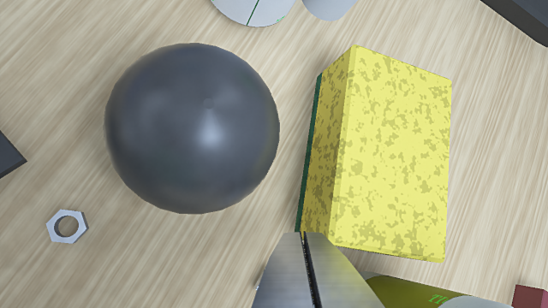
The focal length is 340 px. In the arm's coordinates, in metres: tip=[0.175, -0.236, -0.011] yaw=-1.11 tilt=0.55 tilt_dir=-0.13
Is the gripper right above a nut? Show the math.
Nut: pixel (57, 219)
Where the gripper would land: (262, 232)
Offset right in the image: about -0.089 m
Offset up in the image: about 0.008 m
Image right, in the arm's axes = (cos(yaw), sin(yaw)) = (cos(-1.11), sin(-1.11)) = (0.445, -0.896)
Image up, in the arm's axes = (-sin(yaw), cos(yaw)) = (0.896, 0.445)
Move = offset right * image right + offset up * image up = -0.089 * (0.445, -0.896) + 0.008 * (0.896, 0.445) = (-0.032, 0.083) m
New position = tip + move = (0.175, -0.236) + (-0.032, 0.083) = (0.143, -0.153) m
Distance to move = sqrt((-0.032)^2 + 0.083^2) = 0.089 m
Lined up (within 0.02 m)? 0.089 >= 0.02, so no
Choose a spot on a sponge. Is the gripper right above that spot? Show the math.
Sponge: pixel (378, 157)
Where the gripper would land: (262, 232)
Offset right in the image: about 0.042 m
Offset up in the image: about 0.034 m
Image right, in the arm's axes = (cos(yaw), sin(yaw)) = (cos(-1.11), sin(-1.11)) = (0.445, -0.896)
Image up, in the arm's axes = (-sin(yaw), cos(yaw)) = (0.896, 0.445)
Move = offset right * image right + offset up * image up = 0.042 * (0.445, -0.896) + 0.034 * (0.896, 0.445) = (0.049, -0.023) m
New position = tip + move = (0.175, -0.236) + (0.049, -0.023) = (0.224, -0.259) m
Distance to move = sqrt(0.049^2 + (-0.023)^2) = 0.054 m
Lined up (within 0.02 m)? 0.054 >= 0.02, so no
